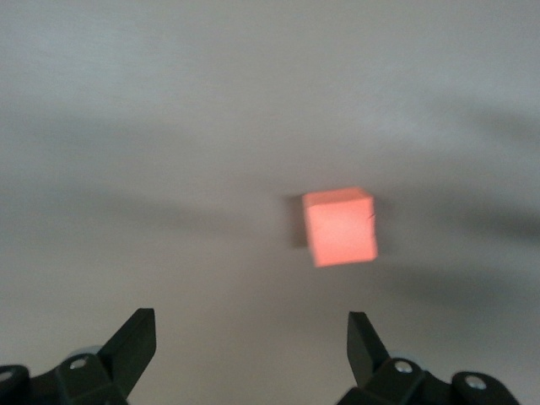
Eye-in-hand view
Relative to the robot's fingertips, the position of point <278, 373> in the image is lower.
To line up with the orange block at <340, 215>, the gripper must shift right.
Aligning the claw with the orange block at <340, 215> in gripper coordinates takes 7.4 centimetres right and 4.0 centimetres up.
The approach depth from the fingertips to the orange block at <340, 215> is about 15.0 centimetres.
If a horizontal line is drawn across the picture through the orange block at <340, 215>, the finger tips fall below it.
